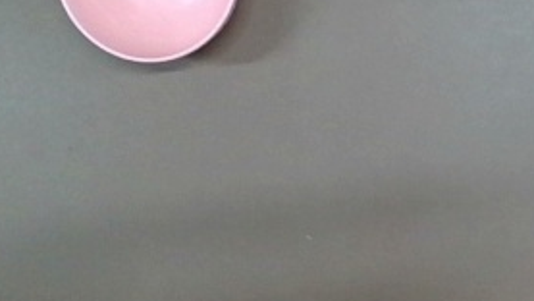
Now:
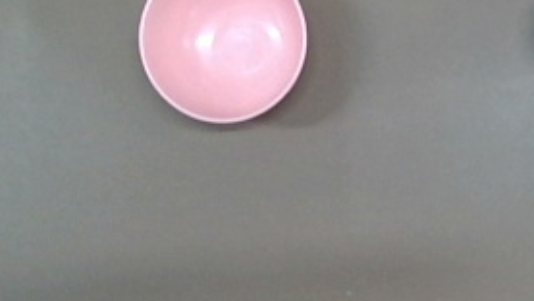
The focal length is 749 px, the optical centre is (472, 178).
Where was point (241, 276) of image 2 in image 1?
[194, 225]
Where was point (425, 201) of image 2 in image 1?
[382, 135]
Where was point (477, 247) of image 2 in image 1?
[440, 182]
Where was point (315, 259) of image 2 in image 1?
[270, 203]
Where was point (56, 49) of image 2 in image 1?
out of view
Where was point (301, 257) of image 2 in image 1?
[255, 202]
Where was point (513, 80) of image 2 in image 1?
out of view
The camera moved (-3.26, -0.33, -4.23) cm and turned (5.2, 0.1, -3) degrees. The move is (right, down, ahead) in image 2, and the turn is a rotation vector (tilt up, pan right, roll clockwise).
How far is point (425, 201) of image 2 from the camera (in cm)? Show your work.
In image 1: (382, 135)
Lens distortion: small
With the camera's turn undone = (382, 135) rotated by (-5.2, -0.1, 3) degrees = (381, 198)
Shift in x = 381 - 425 = -44 px
Pixels from centre = 381 - 472 = -91 px
Depth = (focal length · move right - pixels from centre · move ahead) / shift = (749 · (-3.26) - (-91) · (-4.23)) / (-44) = (-2441.74 - 384.93) / (-44) = -2826.67 / (-44) = 64.2 cm
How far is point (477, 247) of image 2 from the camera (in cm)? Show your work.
In image 1: (440, 182)
Lens distortion: small
With the camera's turn undone = (440, 182) rotated by (-5.2, -0.1, 3) degrees = (437, 248)
Shift in x = 437 - 477 = -40 px
Pixels from centre = 437 - 472 = -35 px
Depth = (focal length · move right - pixels from centre · move ahead) / shift = (749 · (-3.26) - (-35) · (-4.23)) / (-40) = (-2441.74 - 148.05) / (-40) = -2589.79 / (-40) = 64.7 cm
